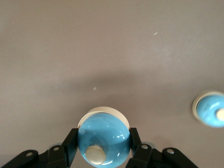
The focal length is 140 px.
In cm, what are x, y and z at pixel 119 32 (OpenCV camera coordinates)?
(1.4, -10.6, 27.5)

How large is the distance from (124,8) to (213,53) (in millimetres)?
190

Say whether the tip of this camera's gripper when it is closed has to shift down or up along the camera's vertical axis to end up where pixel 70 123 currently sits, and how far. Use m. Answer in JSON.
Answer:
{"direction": "down", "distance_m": 0.032}

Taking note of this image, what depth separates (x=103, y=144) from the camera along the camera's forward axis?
0.409ft

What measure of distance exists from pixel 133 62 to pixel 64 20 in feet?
0.577

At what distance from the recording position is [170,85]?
0.882 ft

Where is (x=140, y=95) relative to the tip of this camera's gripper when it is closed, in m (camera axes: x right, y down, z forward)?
(0.068, -0.036, 0.118)

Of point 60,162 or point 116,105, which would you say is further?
point 116,105

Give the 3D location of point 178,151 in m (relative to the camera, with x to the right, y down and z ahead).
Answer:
(0.051, 0.052, 0.105)

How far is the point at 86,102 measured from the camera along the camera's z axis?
30.4 centimetres

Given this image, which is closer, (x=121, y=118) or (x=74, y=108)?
(x=121, y=118)

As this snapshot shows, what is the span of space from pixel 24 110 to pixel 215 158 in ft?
1.440

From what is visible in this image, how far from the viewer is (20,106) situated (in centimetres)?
33.7

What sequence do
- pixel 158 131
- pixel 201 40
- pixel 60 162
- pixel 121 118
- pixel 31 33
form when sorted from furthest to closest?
pixel 31 33, pixel 158 131, pixel 201 40, pixel 121 118, pixel 60 162

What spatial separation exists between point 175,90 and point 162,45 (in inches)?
3.66

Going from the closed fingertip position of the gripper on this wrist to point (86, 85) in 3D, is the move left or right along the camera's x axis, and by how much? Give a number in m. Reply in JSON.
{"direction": "left", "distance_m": 0.047}

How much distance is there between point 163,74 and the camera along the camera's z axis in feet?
0.882

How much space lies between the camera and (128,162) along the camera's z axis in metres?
0.087

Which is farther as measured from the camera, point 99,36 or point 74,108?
point 74,108

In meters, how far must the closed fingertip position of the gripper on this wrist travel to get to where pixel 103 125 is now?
0.039

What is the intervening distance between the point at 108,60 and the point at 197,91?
0.188 metres

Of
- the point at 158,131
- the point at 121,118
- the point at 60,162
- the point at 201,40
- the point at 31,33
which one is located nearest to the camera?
the point at 60,162

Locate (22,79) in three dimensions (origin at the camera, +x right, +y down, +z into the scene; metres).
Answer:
(-0.220, -0.012, 0.327)

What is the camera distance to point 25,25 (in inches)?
12.22

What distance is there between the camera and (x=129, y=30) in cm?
27.2

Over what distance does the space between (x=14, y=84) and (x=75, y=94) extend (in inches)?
6.42

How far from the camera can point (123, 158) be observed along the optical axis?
13.0 centimetres
